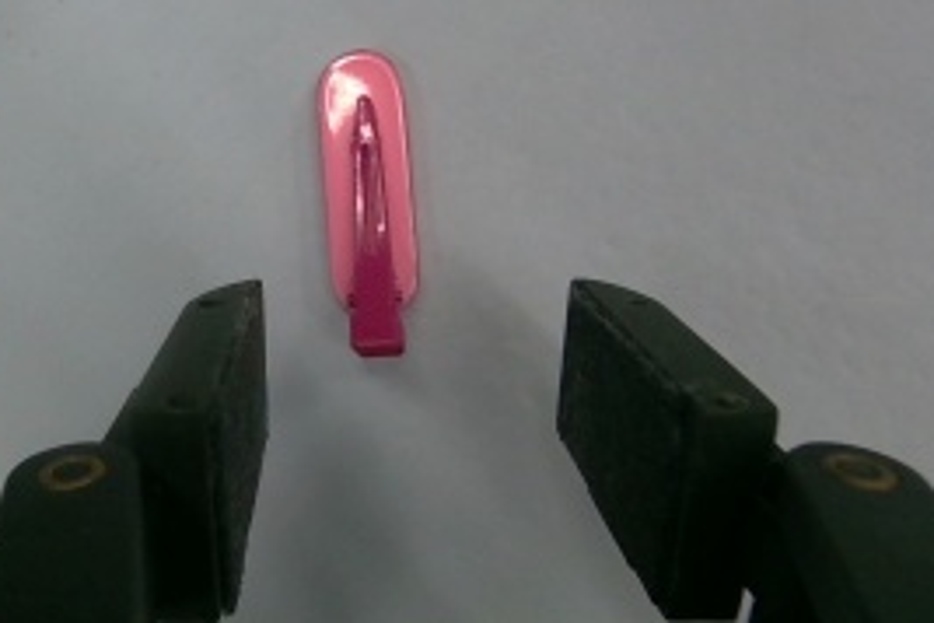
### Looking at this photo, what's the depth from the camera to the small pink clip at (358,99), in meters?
It's about 0.130m away.

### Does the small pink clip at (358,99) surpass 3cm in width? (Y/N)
N.

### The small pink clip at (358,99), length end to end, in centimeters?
Best guess, 5.1cm.

